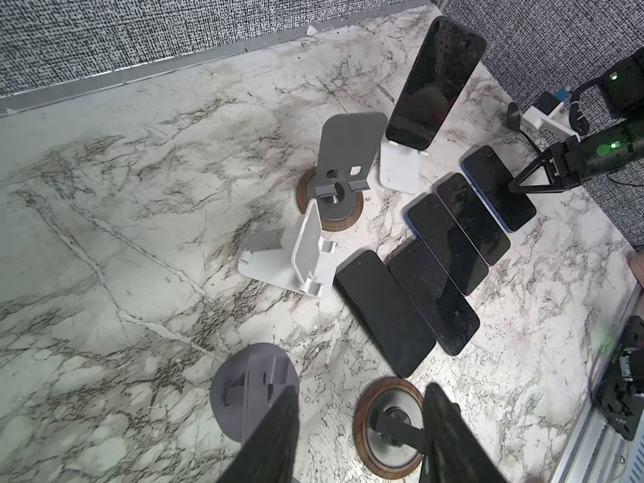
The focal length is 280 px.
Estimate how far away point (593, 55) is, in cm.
53.5
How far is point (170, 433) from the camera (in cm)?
25.6
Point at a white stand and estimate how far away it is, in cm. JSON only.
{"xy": [399, 159], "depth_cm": 44.0}
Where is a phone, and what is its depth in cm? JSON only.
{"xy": [451, 49], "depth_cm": 31.8}
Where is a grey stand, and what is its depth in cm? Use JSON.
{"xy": [353, 134], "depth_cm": 27.0}
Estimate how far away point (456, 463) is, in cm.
6.1
